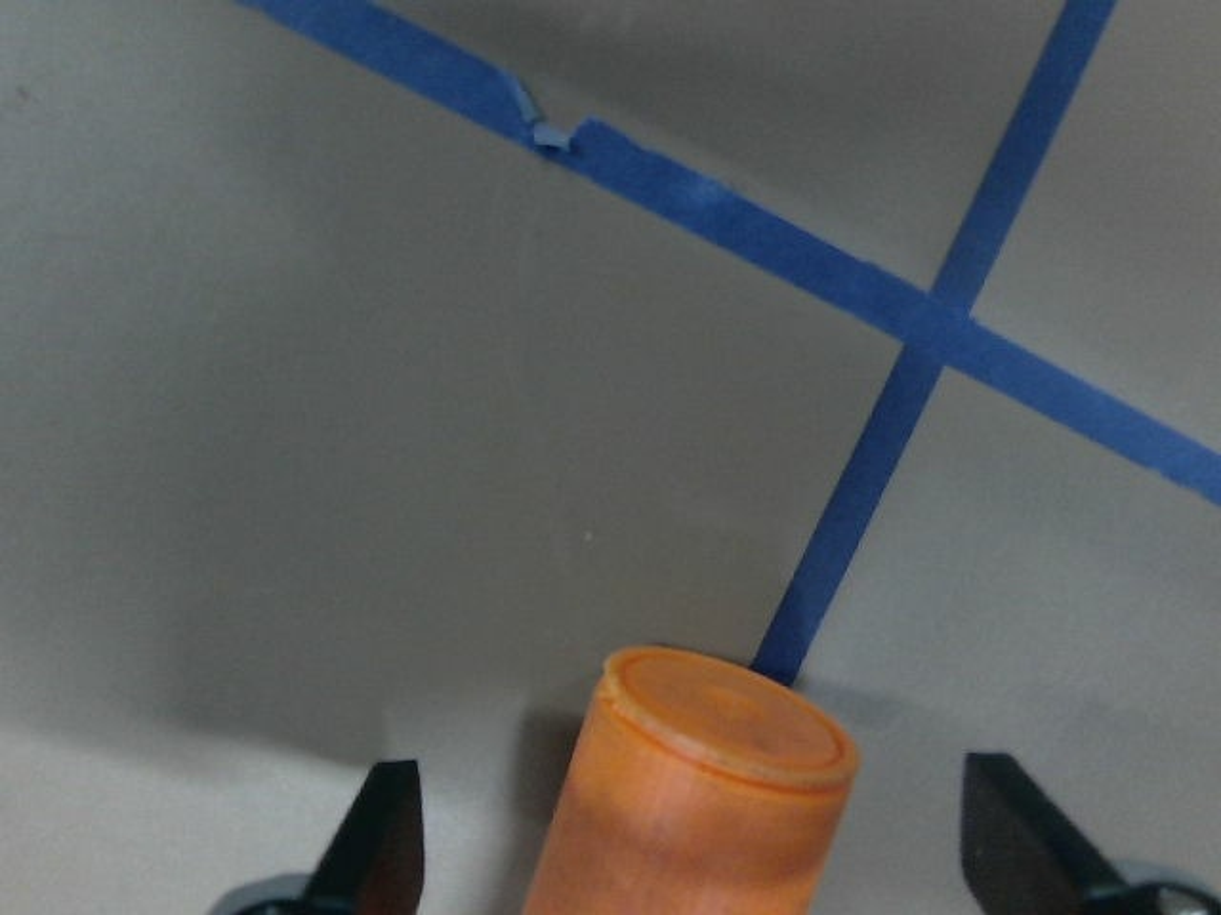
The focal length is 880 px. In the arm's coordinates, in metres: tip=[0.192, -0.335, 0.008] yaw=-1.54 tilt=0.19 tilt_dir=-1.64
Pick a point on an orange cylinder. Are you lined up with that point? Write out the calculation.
Orange cylinder: pixel (710, 780)
Going straight down, the gripper lands at: (684, 777)
Offset right in the image ≈ -0.004 m
Offset up in the image ≈ 0.017 m
Image right, in the arm's axes = (cos(yaw), sin(yaw)) = (cos(-1.54), sin(-1.54)) = (0.031, -1.000)
Image up, in the arm's axes = (-sin(yaw), cos(yaw)) = (1.000, 0.031)
Move = offset right * image right + offset up * image up = -0.004 * (0.031, -1.000) + 0.017 * (1.000, 0.031) = (0.017, 0.005) m
Goal = tip + move = (0.192, -0.335) + (0.017, 0.005) = (0.209, -0.330) m
Distance to move = sqrt(0.017^2 + 0.005^2) = 0.018 m
Lined up (within 0.02 m)? 0.018 < 0.02, so yes
